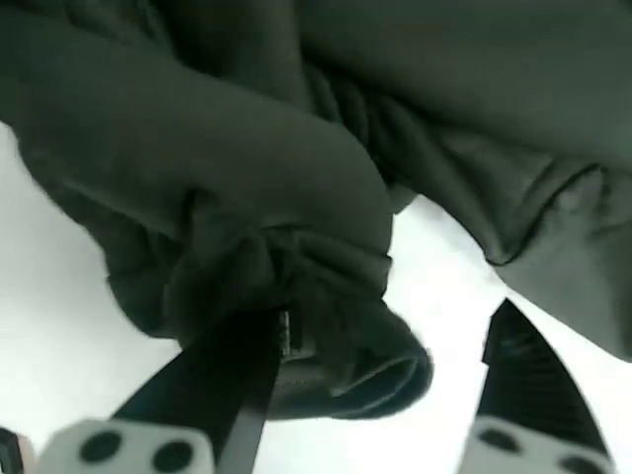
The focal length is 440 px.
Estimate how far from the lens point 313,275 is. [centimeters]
About 13 cm from the camera.

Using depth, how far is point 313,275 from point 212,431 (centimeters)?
roughly 6 cm

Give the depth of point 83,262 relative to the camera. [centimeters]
Roughly 15 cm from the viewpoint.

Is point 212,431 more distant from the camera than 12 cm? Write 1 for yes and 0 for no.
0

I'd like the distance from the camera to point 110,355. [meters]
0.16 m from the camera.

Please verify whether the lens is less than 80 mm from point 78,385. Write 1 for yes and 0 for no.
0

